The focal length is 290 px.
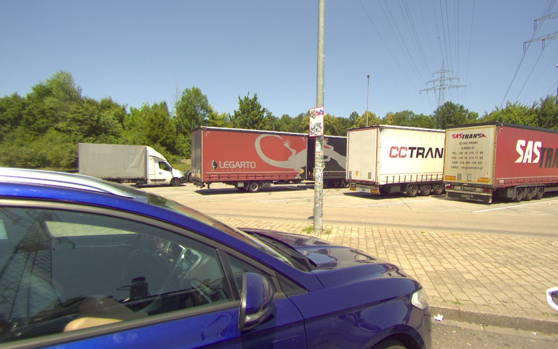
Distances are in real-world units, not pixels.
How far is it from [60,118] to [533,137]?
170 ft

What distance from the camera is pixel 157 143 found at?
108 ft

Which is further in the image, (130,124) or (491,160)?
(130,124)

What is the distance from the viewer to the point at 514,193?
15884mm

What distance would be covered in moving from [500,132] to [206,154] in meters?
15.8

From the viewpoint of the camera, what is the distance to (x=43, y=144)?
34329 millimetres

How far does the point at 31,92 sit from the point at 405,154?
61183 mm

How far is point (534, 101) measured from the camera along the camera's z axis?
119 feet

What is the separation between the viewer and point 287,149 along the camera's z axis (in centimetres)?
2031

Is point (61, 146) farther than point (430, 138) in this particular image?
Yes

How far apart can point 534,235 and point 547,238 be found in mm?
231

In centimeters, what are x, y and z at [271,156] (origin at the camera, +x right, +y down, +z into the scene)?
(-53, -120, 1972)

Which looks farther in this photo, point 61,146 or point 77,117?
point 77,117

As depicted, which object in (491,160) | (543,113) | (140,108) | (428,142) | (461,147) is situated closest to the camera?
(491,160)

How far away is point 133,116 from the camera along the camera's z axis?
44.4 metres

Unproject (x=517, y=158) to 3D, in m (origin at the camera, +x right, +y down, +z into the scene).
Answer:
(12.96, -0.85, 15.55)

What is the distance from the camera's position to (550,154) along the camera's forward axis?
1779 centimetres

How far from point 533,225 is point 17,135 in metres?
49.8

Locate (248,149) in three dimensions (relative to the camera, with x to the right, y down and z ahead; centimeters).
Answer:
(-200, -156, 1880)

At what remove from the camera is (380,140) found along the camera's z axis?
1582 centimetres

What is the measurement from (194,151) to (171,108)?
31371mm

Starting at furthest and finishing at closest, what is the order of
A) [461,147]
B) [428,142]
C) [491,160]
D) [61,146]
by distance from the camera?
[61,146]
[428,142]
[461,147]
[491,160]

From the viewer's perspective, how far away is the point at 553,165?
18.0 meters
